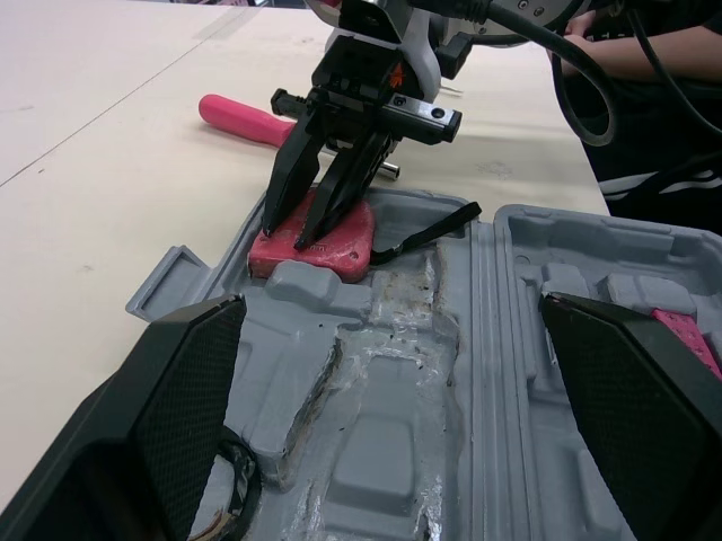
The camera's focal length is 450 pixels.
Any idea how far the grey plastic tool case near (384, 337) is from the tape measure near (339, 242) (cm)? -> 5.7cm
What's the camera depth reading for the grey plastic tool case near (384, 337) (cm)? -> 18.8cm
Which is the more distant of pixel (256, 380) and the tape measure near (339, 242)? -> the tape measure near (339, 242)
Camera distance of pixel (124, 91) (cm)? -> 42.2cm
